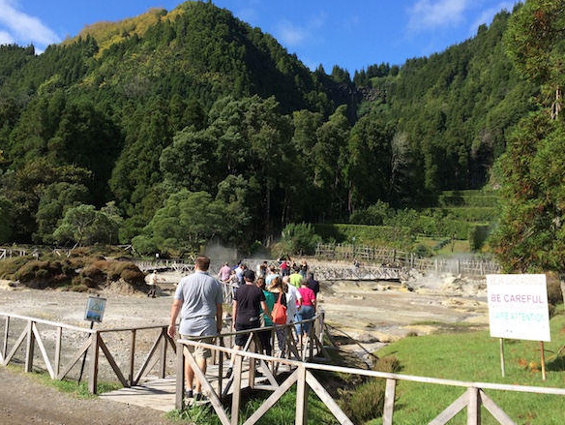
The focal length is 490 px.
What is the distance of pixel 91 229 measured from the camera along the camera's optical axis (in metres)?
40.0

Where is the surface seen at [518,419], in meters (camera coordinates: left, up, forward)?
(-3.26, -2.86, 6.83)

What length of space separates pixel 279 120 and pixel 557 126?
52.0 metres

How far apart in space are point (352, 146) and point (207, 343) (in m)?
71.6

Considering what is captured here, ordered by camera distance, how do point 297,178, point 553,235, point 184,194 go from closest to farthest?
point 553,235, point 184,194, point 297,178

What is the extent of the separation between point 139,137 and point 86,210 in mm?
22493

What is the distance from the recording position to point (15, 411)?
20.2ft

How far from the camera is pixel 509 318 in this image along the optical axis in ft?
28.9

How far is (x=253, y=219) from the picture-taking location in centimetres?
5734

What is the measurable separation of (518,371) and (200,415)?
21.1ft

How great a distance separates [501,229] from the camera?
1023cm

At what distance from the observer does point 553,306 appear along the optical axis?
18.1m

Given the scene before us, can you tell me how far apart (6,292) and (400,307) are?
18.8 meters

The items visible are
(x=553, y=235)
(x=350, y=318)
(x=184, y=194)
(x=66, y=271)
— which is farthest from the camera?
(x=184, y=194)

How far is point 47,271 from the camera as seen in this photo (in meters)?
24.4

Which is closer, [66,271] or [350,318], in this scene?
[350,318]

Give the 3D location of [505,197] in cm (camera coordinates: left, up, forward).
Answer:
(-474, 31, 1048)

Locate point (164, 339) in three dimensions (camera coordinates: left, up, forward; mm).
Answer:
(2058, -2217, 8624)

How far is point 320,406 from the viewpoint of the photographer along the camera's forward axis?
9.13m

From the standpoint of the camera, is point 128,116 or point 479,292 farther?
point 128,116

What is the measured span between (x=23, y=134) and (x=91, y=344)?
212ft

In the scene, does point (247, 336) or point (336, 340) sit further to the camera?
point (336, 340)

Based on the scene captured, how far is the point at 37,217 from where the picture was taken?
47393 millimetres
